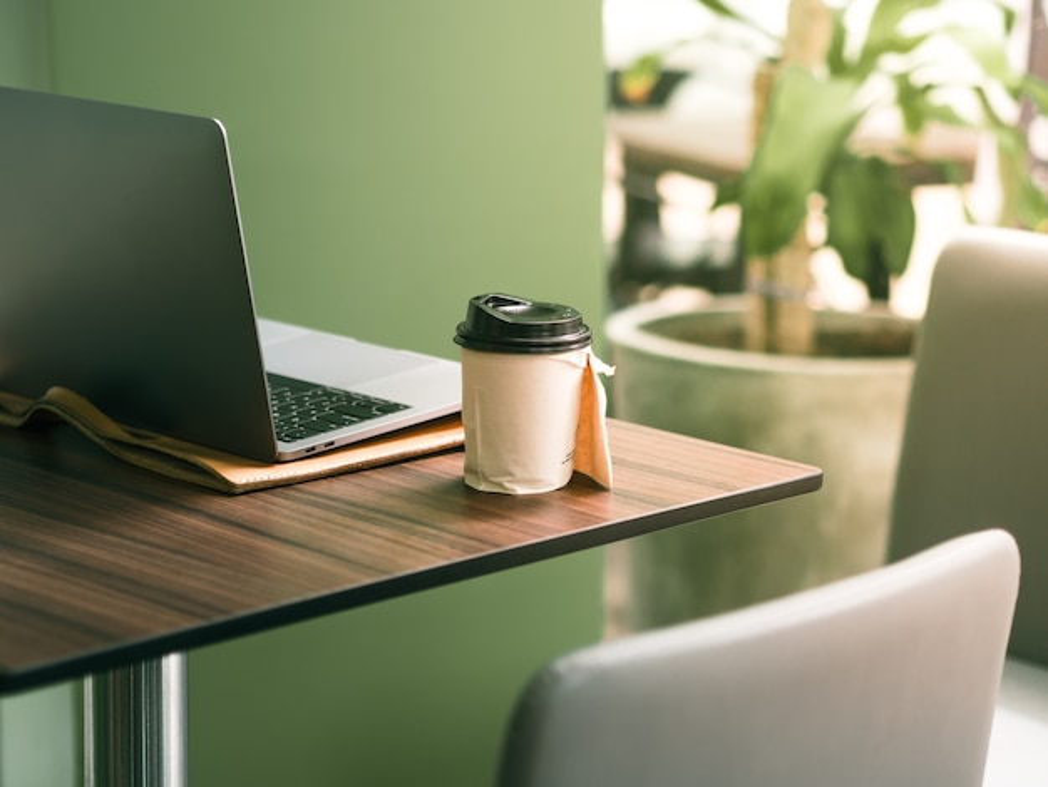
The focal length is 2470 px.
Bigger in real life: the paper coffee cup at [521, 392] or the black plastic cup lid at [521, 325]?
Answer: The paper coffee cup.
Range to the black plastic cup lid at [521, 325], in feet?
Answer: 5.2 ft.
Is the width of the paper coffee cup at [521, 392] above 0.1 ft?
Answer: Yes.
